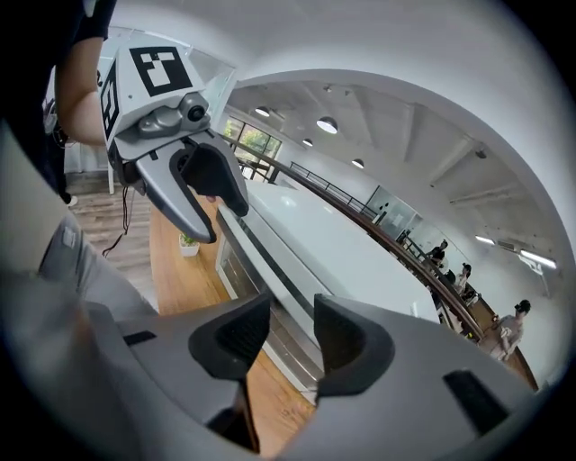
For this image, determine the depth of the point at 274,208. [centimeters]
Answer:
roughly 17.9 centimeters
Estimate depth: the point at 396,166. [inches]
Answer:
roughly 158.3 inches
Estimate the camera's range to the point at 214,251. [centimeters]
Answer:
roughly 39.1 centimeters
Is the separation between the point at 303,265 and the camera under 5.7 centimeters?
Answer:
no
